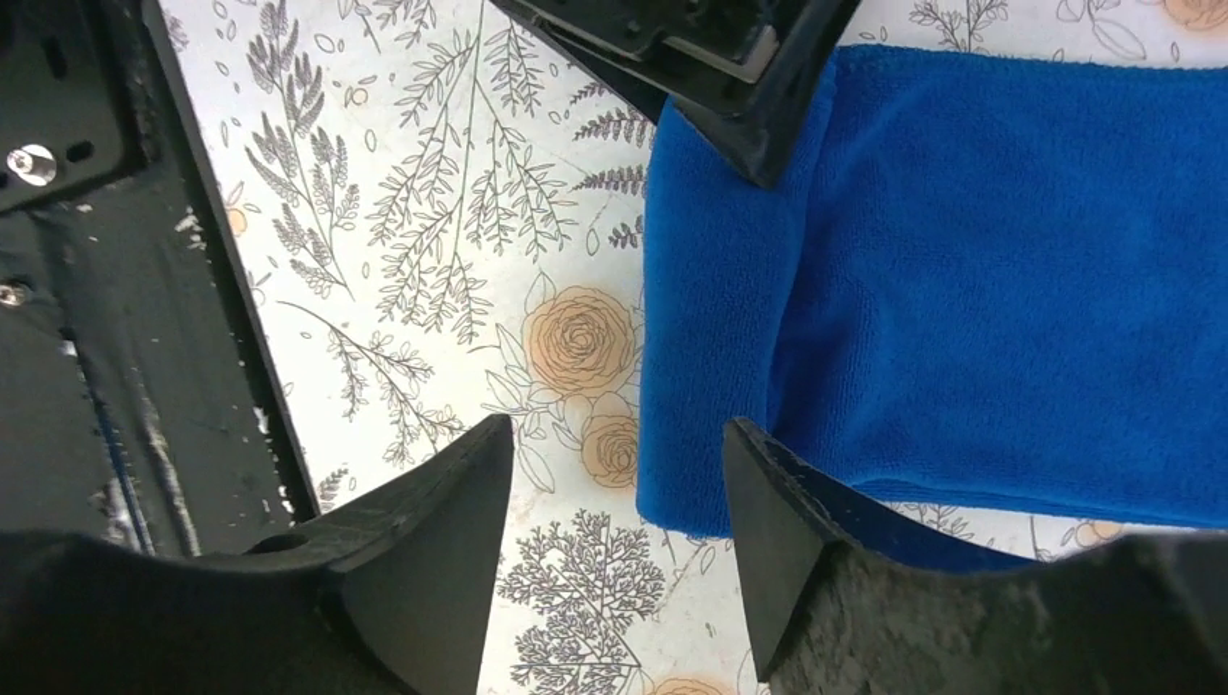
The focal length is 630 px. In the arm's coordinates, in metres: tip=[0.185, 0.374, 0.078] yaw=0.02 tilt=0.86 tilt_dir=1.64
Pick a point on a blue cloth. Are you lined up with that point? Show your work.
Blue cloth: pixel (949, 307)
Going straight down, the gripper lands at: (631, 399)
Gap right in the picture ≈ 0.103 m
Gap up in the picture ≈ 0.032 m
Picture right, in the arm's axes = (cos(yaw), sin(yaw)) = (cos(0.02), sin(0.02)) = (1.000, 0.020)
Picture up, in the arm's axes = (-sin(yaw), cos(yaw)) = (-0.020, 1.000)
Move = gap right × picture right + gap up × picture up = 0.103 × (1.000, 0.020) + 0.032 × (-0.020, 1.000) = (0.102, 0.034) m
New position = tip + move = (0.185, 0.374) + (0.102, 0.034) = (0.287, 0.408) m
Length of the move = √(0.102² + 0.034²) = 0.108 m
Lined up (within 0.02 m)? 0.108 ≥ 0.02, so no
